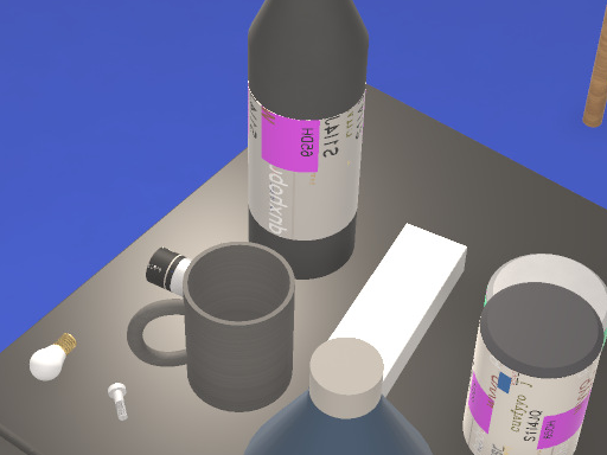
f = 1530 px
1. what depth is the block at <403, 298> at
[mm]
roughly 1022 millimetres
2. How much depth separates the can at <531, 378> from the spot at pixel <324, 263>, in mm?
roughly 180 millimetres
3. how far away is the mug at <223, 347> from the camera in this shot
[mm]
roughly 940 millimetres
